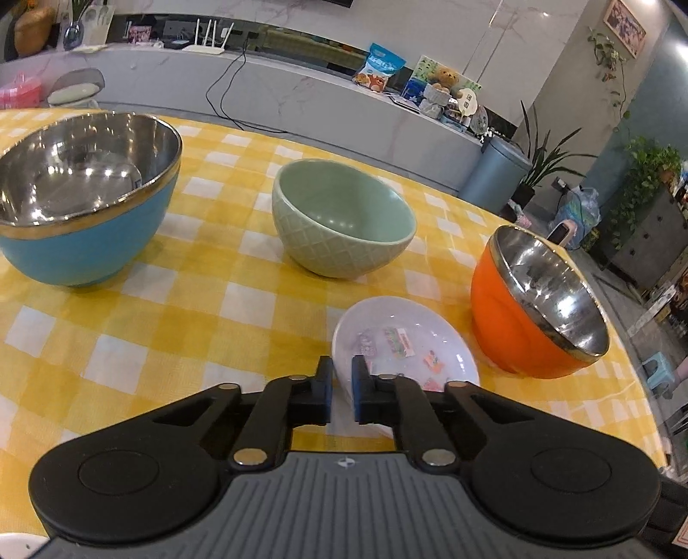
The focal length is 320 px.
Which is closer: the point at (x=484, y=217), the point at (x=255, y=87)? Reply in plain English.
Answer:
Between the point at (x=255, y=87) and the point at (x=484, y=217), the nearer to the camera turns out to be the point at (x=484, y=217).
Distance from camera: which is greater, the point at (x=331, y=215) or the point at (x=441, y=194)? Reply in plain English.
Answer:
Of the two, the point at (x=331, y=215) and the point at (x=441, y=194), the farther is the point at (x=441, y=194).
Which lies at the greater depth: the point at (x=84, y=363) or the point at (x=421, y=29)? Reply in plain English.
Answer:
Between the point at (x=84, y=363) and the point at (x=421, y=29), the one lying at greater depth is the point at (x=421, y=29).
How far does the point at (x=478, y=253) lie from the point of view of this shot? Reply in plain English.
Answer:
From the viewpoint of this photo, the point at (x=478, y=253) is 34.3 cm away.
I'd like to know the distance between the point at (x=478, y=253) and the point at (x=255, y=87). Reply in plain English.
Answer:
Taking depth into account, the point at (x=478, y=253) and the point at (x=255, y=87) are 139.4 cm apart.
